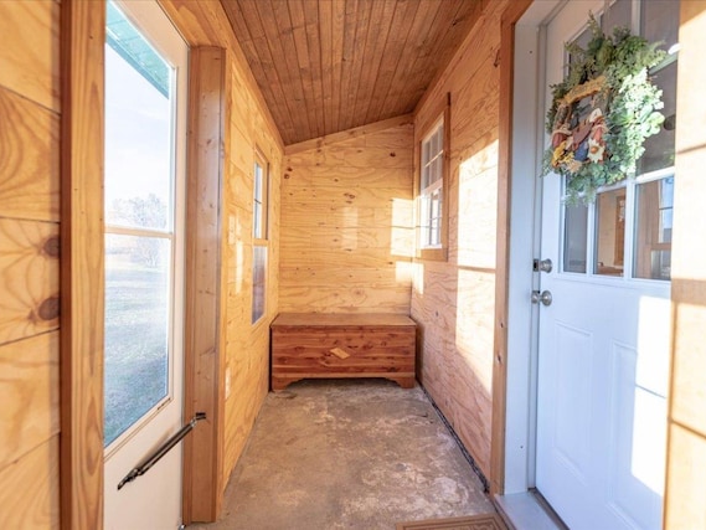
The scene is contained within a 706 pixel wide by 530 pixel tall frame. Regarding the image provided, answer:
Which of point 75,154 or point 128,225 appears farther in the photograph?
point 128,225

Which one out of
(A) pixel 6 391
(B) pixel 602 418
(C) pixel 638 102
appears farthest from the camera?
(B) pixel 602 418

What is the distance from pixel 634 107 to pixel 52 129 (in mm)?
1457

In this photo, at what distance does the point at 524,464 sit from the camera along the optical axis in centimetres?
161

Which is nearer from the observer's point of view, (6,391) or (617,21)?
(6,391)

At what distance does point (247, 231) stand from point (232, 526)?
1.49 metres

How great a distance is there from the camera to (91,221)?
0.71m

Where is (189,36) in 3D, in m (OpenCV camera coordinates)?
(-0.66, -0.92, 1.40)

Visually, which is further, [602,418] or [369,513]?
[369,513]

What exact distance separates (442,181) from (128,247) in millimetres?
2157

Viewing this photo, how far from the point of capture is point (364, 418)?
2515 millimetres

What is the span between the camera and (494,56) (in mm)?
1759

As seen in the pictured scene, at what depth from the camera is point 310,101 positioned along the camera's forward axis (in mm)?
2669

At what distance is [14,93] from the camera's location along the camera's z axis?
22.8 inches

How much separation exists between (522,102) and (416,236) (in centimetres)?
199

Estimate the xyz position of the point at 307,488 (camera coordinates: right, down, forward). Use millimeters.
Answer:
(-236, 1149, 1771)

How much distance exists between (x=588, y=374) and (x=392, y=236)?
8.19 ft

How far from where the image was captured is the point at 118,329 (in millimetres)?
1034

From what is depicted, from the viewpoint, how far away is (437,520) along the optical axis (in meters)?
1.55

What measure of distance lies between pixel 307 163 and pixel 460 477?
2.98 m

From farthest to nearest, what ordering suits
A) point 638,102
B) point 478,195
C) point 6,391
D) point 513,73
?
point 478,195
point 513,73
point 638,102
point 6,391

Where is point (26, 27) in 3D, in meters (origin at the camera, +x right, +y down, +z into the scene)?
(-0.56, -0.41, 0.60)

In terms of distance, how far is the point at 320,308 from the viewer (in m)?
3.57
